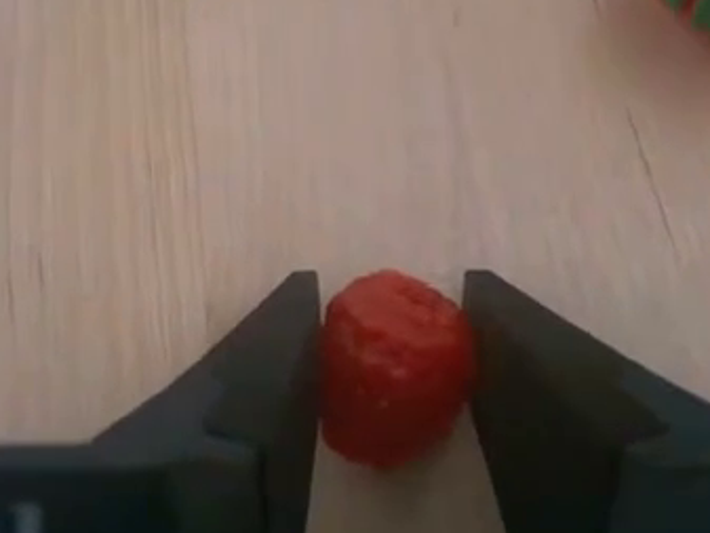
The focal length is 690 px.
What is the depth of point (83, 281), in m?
0.105
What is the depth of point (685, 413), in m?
0.064
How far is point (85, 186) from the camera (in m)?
0.109
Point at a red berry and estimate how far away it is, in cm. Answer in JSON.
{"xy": [395, 338], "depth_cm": 8.8}
